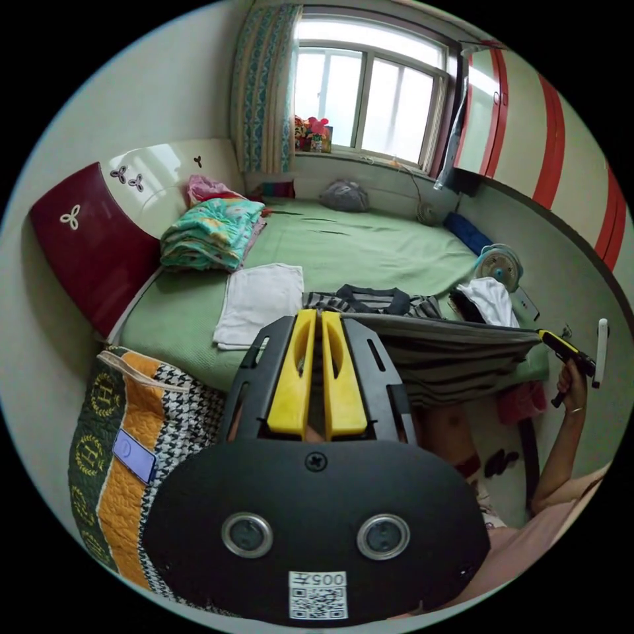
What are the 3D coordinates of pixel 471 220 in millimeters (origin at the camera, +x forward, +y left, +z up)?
(1399, -1616, 1057)

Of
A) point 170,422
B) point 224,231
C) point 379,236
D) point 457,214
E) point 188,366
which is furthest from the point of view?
point 457,214

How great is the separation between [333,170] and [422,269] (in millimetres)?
1309

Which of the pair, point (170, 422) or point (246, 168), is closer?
point (170, 422)

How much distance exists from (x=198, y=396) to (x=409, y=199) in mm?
2262

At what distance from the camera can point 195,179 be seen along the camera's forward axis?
78.3 centimetres

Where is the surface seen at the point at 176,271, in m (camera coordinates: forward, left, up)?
(0.727, 0.706, 0.241)

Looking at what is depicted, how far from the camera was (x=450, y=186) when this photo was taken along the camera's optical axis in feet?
4.007

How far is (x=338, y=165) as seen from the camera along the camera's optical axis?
1381 millimetres

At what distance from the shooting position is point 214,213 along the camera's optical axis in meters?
0.798

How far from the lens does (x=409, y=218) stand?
1624 mm

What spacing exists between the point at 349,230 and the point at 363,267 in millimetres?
488

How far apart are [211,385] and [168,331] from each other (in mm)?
262

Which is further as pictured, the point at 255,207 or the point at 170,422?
the point at 255,207

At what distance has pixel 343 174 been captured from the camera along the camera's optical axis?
1.439m

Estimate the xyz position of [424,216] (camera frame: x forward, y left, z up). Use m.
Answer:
(1.534, -1.058, 1.056)

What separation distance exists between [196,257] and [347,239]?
85.1cm

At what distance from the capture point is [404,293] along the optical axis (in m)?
0.748

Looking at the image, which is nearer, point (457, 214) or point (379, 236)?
point (379, 236)

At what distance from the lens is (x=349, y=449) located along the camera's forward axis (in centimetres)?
5.1

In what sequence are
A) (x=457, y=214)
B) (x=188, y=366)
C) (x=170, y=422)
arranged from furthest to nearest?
1. (x=457, y=214)
2. (x=188, y=366)
3. (x=170, y=422)

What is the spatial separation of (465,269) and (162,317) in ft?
5.543

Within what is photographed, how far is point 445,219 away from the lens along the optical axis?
164.1 cm
